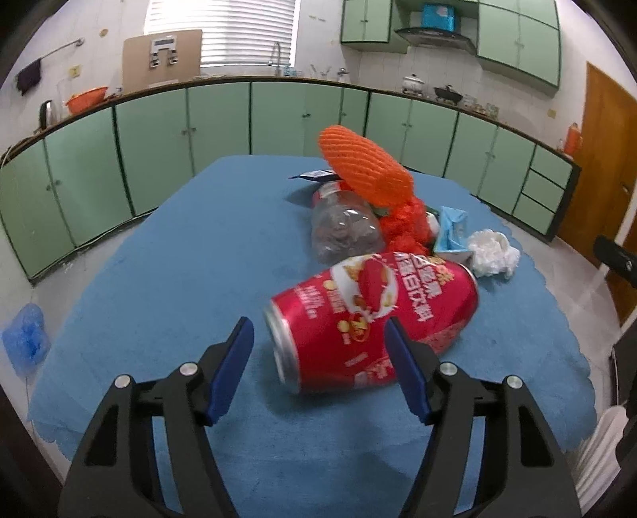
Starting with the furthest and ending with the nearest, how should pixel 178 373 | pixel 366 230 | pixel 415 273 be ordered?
pixel 366 230 > pixel 415 273 > pixel 178 373

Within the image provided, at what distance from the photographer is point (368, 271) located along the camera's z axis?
0.146 metres

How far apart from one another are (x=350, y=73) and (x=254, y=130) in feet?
6.025

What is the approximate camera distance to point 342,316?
126mm

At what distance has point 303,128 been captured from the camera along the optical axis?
169.4 centimetres

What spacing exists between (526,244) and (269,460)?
2.052 meters

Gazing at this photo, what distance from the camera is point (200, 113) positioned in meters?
1.101

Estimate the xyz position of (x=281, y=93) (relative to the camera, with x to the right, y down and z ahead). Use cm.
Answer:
(-27.1, -115.2, 138.4)

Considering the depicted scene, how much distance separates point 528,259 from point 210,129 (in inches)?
61.61

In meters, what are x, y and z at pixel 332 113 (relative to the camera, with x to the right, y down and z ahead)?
(0.101, -1.270, 1.828)

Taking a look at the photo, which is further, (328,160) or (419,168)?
(419,168)

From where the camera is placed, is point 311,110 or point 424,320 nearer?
point 424,320

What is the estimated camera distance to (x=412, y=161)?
2074 millimetres

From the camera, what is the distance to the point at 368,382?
0.129m

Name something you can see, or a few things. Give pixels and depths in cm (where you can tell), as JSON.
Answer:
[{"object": "clear plastic bottle", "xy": [342, 227]}, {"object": "red can", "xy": [374, 314], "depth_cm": 13.5}, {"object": "blue plastic bag", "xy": [26, 338]}, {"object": "white tissue wad", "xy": [493, 251], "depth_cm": 21.5}, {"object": "blue mat", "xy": [191, 255], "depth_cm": 23.1}, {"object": "orange foam net", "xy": [366, 167]}]

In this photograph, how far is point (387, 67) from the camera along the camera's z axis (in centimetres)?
213.5

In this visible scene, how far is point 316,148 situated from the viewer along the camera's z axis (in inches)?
75.40

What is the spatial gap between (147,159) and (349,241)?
4.577 feet
